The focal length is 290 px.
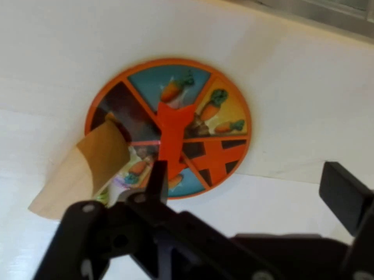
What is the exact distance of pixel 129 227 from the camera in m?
0.113

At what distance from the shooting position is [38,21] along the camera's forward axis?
0.128 m

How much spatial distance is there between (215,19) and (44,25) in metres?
0.078

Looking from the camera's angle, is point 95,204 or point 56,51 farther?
point 56,51

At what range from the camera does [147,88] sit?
0.152 meters

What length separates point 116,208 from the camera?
0.117 meters

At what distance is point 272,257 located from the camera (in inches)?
3.37

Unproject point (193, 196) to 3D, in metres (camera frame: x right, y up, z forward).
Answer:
(0.004, -0.040, 0.202)

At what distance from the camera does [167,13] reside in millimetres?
133

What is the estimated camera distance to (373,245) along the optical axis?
8.2 centimetres

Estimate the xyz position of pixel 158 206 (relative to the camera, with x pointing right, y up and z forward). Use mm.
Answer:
(-11, -26, 110)

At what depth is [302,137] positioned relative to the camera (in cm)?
18.5

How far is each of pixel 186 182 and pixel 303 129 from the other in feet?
0.274

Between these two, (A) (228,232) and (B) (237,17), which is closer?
(B) (237,17)

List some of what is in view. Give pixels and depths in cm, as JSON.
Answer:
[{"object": "wooden block", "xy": [105, 155], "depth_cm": 15.2}]

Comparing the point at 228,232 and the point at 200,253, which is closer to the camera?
the point at 200,253

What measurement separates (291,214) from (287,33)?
14.5 cm

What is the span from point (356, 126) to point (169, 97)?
0.409 ft
